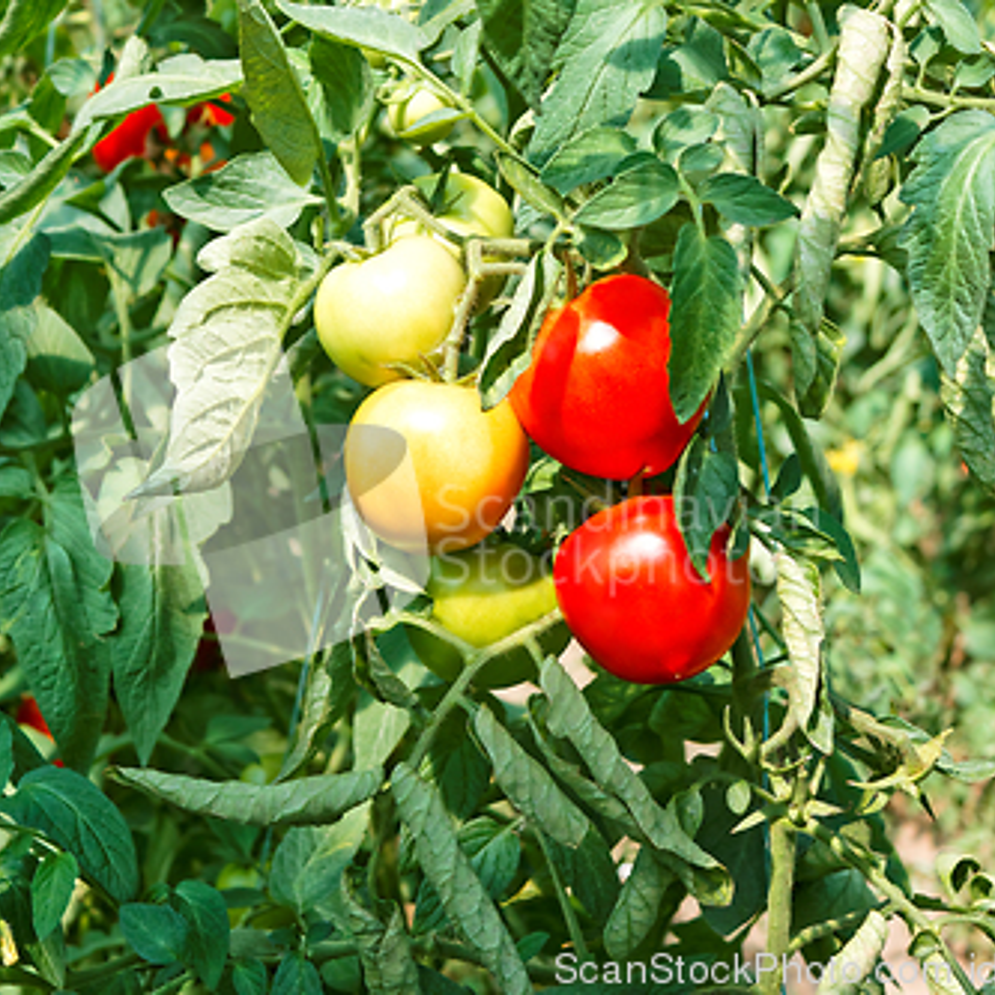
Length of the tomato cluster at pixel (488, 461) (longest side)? The real-world length of the tomato cluster at pixel (488, 461) comes to approximately 185 mm.
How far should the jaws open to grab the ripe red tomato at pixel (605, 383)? The width of the ripe red tomato at pixel (605, 383) is 66 mm.
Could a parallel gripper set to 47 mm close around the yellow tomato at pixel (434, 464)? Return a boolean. False
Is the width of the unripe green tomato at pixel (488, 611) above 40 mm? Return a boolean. True
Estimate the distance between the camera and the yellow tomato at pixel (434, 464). The distance from the camera to the yellow tomato at pixel (434, 464) is 558 mm.
